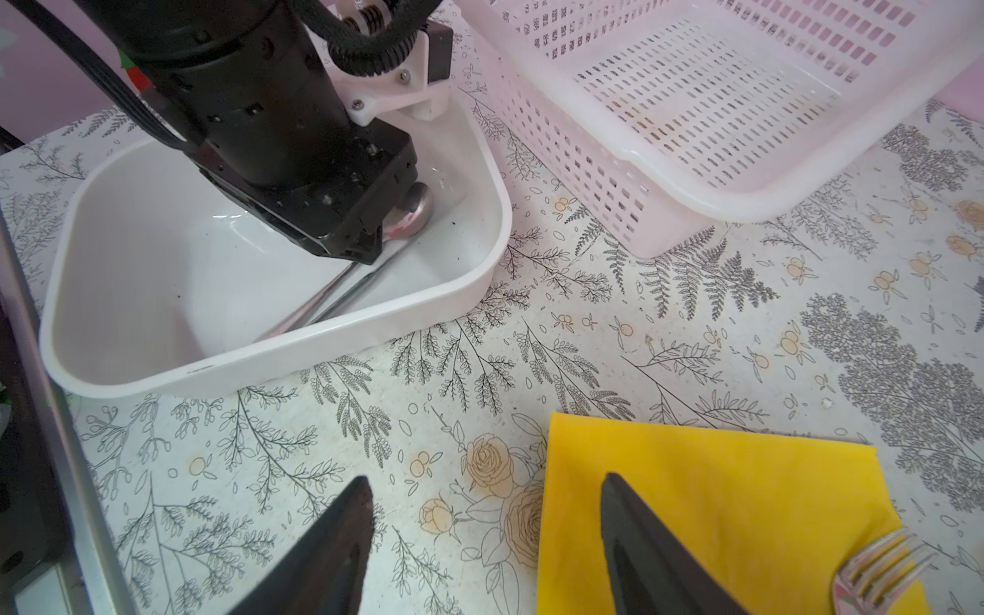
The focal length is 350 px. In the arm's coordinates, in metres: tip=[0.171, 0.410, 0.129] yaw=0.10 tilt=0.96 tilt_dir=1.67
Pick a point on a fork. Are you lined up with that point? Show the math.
Fork: pixel (878, 570)
Where the gripper would land if lowered vertically: (482, 496)
Gap right in the image ≈ 0.206 m
Gap up in the image ≈ -0.035 m
Image right, in the arm's axes = (cos(yaw), sin(yaw)) = (cos(0.10), sin(0.10)) = (0.995, 0.100)
Image up, in the arm's axes = (-sin(yaw), cos(yaw)) = (-0.100, 0.995)
Move = gap right × image right + gap up × image up = 0.206 × (0.995, 0.100) + (-0.035) × (-0.100, 0.995) = (0.208, -0.014) m
Goal = tip + move = (0.171, 0.410) + (0.208, -0.014) = (0.379, 0.396) m
Length of the move = √(0.208² + (-0.014)²) = 0.208 m
Lined up (within 0.02 m)? 0.208 ≥ 0.02, so no
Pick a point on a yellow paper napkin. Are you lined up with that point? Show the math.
Yellow paper napkin: pixel (718, 489)
Where the gripper would land if lowered vertically: (482, 496)
Gap right in the image ≈ 0.134 m
Gap up in the image ≈ 0.002 m
Image right, in the arm's axes = (cos(yaw), sin(yaw)) = (cos(0.10), sin(0.10)) = (0.995, 0.100)
Image up, in the arm's axes = (-sin(yaw), cos(yaw)) = (-0.100, 0.995)
Move = gap right × image right + gap up × image up = 0.134 × (0.995, 0.100) + 0.002 × (-0.100, 0.995) = (0.133, 0.015) m
Goal = tip + move = (0.171, 0.410) + (0.133, 0.015) = (0.304, 0.425) m
Length of the move = √(0.133² + 0.015²) = 0.134 m
Lined up (within 0.02 m)? 0.134 ≥ 0.02, so no
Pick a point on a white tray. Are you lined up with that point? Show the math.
White tray: pixel (320, 346)
Where the gripper would land if lowered vertically: (482, 496)
Gap right in the image ≈ -0.084 m
Gap up in the image ≈ 0.066 m
Image right, in the arm's axes = (cos(yaw), sin(yaw)) = (cos(0.10), sin(0.10)) = (0.995, 0.100)
Image up, in the arm's axes = (-sin(yaw), cos(yaw)) = (-0.100, 0.995)
Move = gap right × image right + gap up × image up = -0.084 × (0.995, 0.100) + 0.066 × (-0.100, 0.995) = (-0.090, 0.057) m
Goal = tip + move = (0.171, 0.410) + (-0.090, 0.057) = (0.081, 0.467) m
Length of the move = √((-0.090)² + 0.057²) = 0.107 m
Lined up (within 0.02 m)? 0.107 ≥ 0.02, so no
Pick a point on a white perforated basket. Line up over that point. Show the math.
White perforated basket: pixel (718, 107)
Where the gripper would land if lowered vertically: (482, 496)
Gap right in the image ≈ 0.222 m
Gap up in the image ≈ 0.297 m
Image right, in the arm's axes = (cos(yaw), sin(yaw)) = (cos(0.10), sin(0.10)) = (0.995, 0.100)
Image up, in the arm's axes = (-sin(yaw), cos(yaw)) = (-0.100, 0.995)
Move = gap right × image right + gap up × image up = 0.222 × (0.995, 0.100) + 0.297 × (-0.100, 0.995) = (0.191, 0.318) m
Goal = tip + move = (0.171, 0.410) + (0.191, 0.318) = (0.362, 0.728) m
Length of the move = √(0.191² + 0.318²) = 0.371 m
Already lined up (within 0.02 m)? 0.371 ≥ 0.02, so no
